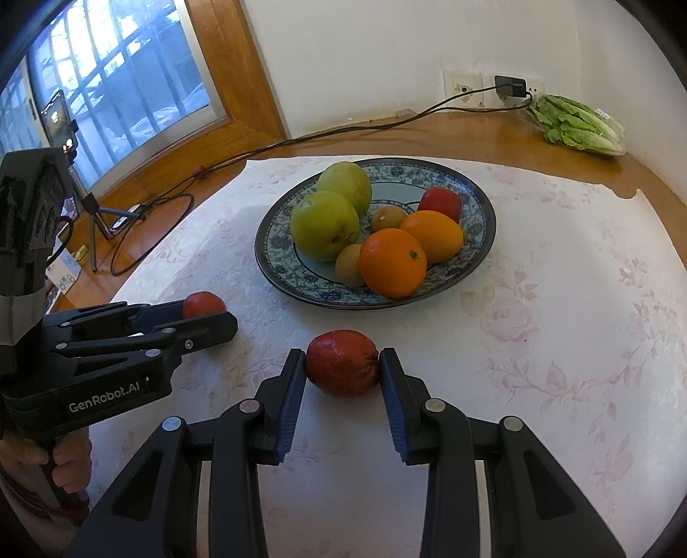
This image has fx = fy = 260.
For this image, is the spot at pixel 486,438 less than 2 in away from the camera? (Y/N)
N.
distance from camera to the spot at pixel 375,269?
About 12.6 cm.
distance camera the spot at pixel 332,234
About 15.0 cm.
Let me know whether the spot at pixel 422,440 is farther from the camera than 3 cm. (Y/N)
Y.
